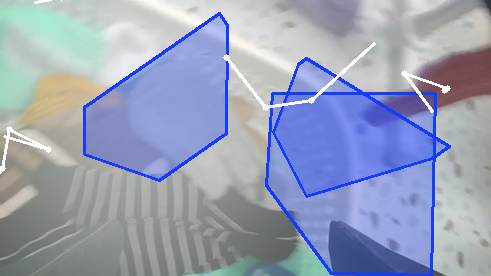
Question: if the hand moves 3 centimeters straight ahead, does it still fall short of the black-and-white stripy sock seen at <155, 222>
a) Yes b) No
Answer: a

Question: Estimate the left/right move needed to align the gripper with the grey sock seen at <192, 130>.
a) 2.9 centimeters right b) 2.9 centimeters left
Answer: b

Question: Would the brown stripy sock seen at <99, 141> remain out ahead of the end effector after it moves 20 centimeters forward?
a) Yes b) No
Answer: b

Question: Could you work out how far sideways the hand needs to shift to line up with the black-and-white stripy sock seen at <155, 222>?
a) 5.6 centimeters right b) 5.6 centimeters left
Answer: b

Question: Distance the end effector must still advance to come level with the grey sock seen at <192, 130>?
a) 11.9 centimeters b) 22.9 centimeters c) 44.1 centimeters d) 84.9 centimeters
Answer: a

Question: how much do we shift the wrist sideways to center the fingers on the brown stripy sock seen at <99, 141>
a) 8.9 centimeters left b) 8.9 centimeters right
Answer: a

